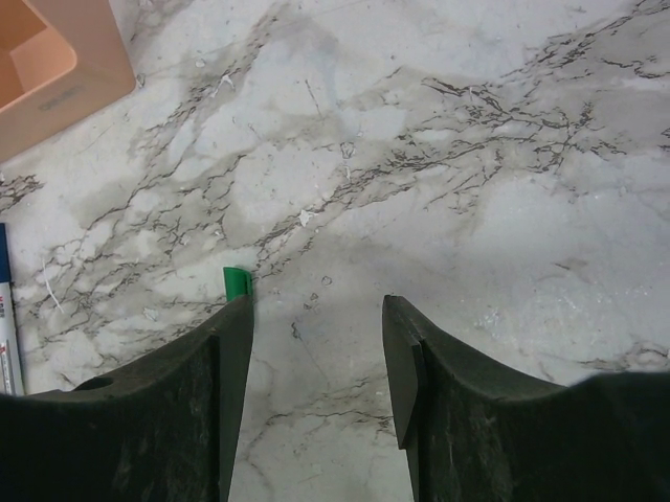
If a curtain were drawn across the photo starting from the left edge, would the blue pen cap at (5,274) be hidden before the centre is?

yes

Is the blue-ended pen at (10,363)'s pixel x-coordinate greater than half the image width?

no

If arms enter from the left and right edges of the photo and the nearer arm always does the grasp, should the left arm take the blue pen cap at (5,274)?

yes

